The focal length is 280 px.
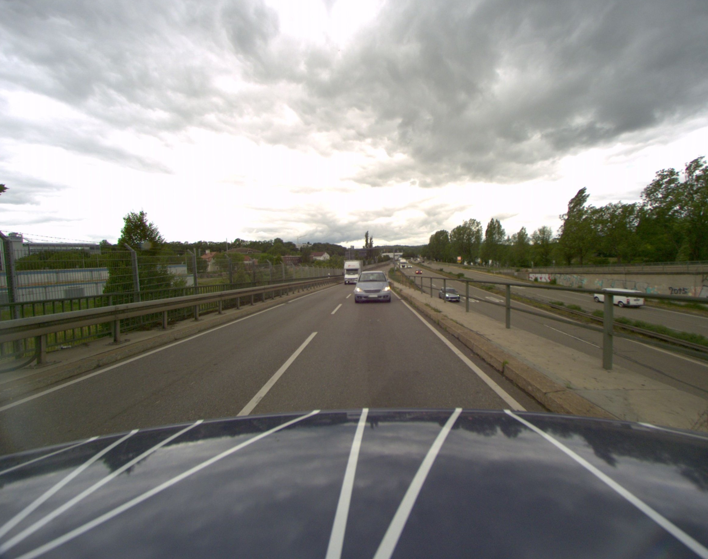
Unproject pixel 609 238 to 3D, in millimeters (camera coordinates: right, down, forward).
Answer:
(47264, -7604, 48794)

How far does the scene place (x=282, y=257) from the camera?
26958 mm

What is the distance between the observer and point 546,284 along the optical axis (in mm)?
50587

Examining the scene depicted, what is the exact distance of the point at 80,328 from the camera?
5.31m

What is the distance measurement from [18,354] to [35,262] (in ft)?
5.74

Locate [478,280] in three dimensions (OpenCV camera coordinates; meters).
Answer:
(28.18, 0.16, 61.48)

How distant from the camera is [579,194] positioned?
63013 millimetres

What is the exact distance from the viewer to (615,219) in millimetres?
45755

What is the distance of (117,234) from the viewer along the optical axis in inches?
398

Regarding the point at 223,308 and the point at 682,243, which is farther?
the point at 682,243

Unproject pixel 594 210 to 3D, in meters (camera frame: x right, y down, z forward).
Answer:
(45.66, -13.08, 49.98)

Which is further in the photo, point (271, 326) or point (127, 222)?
point (127, 222)

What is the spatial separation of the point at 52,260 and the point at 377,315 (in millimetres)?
8352

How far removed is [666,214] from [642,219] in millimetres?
3306

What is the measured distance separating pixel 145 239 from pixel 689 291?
156 ft

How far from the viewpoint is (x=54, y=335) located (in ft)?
15.9

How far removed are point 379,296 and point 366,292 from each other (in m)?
0.69

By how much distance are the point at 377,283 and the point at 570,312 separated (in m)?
24.2

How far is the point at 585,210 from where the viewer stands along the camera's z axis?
54.1 m

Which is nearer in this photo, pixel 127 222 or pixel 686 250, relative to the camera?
pixel 127 222

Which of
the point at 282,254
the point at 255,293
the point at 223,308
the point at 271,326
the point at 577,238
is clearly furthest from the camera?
the point at 577,238

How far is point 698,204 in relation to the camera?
35583 mm

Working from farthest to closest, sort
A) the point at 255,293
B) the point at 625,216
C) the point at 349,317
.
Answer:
the point at 625,216 → the point at 255,293 → the point at 349,317
